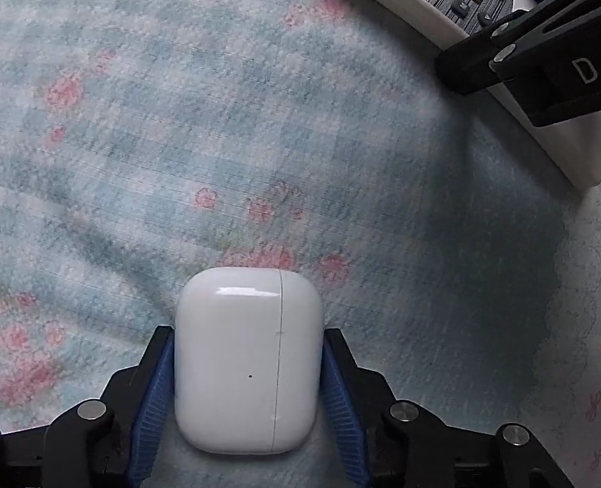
> The spot at column 441, row 331 is how far from the camera?
1) 11.0 inches
2) 5.1 inches
2)
> distance the spot at column 366, row 151 and the spot at column 441, row 331
1) 2.7 inches
2) 0.8 inches
3) 4.9 inches
4) 1.5 inches
1)
> Give me the direct distance from the spot at column 219, row 91 to the spot at column 300, row 129.
1) 0.7 inches
2) 2.0 inches
3) 0.4 inches
4) 1.2 inches
4)
> Is the spot at column 135, row 343 more distant from the camera than 2.7 inches?
1) No
2) Yes
2)
> I'd like the distance from the camera to the spot at column 366, row 151.
1) 5.0 inches
2) 2.7 inches
1)
> The spot at column 135, row 343 to the spot at column 338, row 57, how far?
1) 4.7 inches
2) 3.2 inches
1)
> Compute the depth of the spot at column 142, row 342 in camera coordinates.
1) 2.4 inches
2) 1.4 inches
3) 4.4 inches
3)
> How far into the scene is the spot at column 338, row 57, counting from the camera?
1) 7.7 inches
2) 5.0 inches
2)
